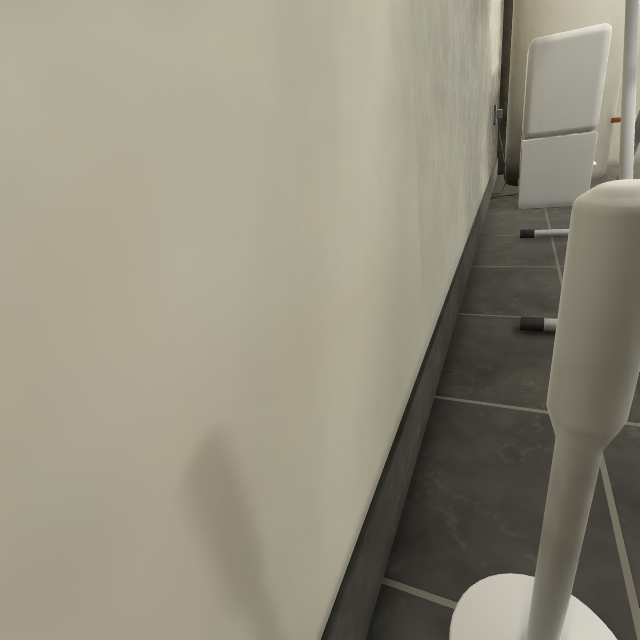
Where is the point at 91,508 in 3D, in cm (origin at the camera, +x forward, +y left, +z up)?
(11.1, 6.5, -5.3)

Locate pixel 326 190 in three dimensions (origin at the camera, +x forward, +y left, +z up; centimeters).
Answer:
(23.8, -0.4, 7.9)

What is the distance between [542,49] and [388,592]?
5.511 feet

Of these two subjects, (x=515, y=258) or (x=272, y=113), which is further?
(x=515, y=258)

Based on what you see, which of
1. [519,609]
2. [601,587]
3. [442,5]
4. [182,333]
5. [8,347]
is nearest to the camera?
[8,347]

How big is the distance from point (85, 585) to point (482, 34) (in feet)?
4.560

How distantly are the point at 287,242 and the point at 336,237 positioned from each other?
6.4 cm

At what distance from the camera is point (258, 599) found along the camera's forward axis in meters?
0.195

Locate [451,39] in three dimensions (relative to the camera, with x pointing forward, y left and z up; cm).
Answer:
(61.9, -20.7, 44.2)

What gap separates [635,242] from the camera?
0.333 feet

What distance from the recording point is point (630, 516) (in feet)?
1.364

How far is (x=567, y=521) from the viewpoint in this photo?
15.6cm

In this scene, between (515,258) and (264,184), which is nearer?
(264,184)

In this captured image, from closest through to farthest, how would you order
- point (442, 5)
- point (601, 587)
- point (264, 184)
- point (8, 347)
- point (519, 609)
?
point (8, 347)
point (264, 184)
point (519, 609)
point (601, 587)
point (442, 5)

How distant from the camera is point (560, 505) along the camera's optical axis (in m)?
0.155

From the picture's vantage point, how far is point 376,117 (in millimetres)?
314

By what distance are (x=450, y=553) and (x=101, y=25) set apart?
0.483m

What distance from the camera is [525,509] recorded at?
17.32 inches

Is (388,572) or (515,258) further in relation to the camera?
(515,258)

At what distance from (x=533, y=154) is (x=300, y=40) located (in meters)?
1.603

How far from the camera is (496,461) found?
19.84 inches

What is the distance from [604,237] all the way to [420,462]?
18.49 inches

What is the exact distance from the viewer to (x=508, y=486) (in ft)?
1.539
